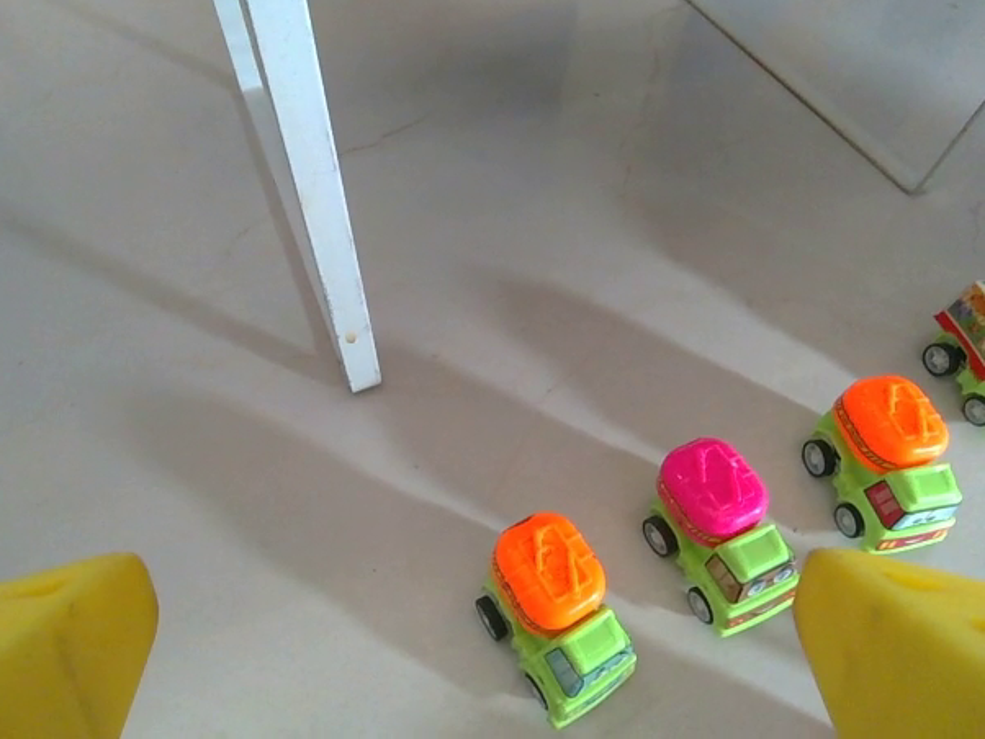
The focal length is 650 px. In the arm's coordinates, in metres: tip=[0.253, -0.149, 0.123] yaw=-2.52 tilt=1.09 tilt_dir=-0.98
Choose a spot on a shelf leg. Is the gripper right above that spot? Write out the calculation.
Shelf leg: at (308, 183)
Where the gripper would land: (456, 702)
Error right in the picture ≈ -0.040 m
Error up in the picture ≈ 0.102 m
Picture right, in the arm's axes = (cos(yaw), sin(yaw)) = (cos(-2.52), sin(-2.52)) = (-0.813, -0.582)
Picture up, in the arm's axes = (-sin(yaw), cos(yaw)) = (0.582, -0.813)
Move = error right × picture right + error up × picture up = -0.040 × (-0.813, -0.582) + 0.102 × (0.582, -0.813) = (0.092, -0.060) m
Goal = tip + move = (0.253, -0.149) + (0.092, -0.060) = (0.345, -0.209) m
Length of the move = √(0.092² + (-0.060)²) = 0.110 m
Lined up (within 0.02 m)? 0.110 ≥ 0.02, so no
